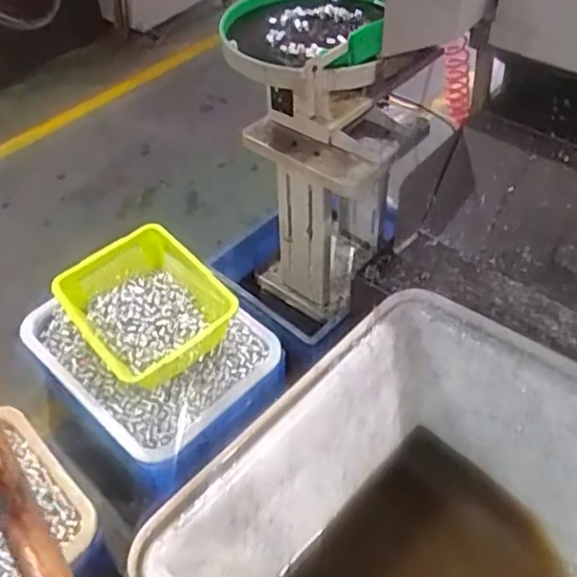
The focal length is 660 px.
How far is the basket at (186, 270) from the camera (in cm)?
135.6
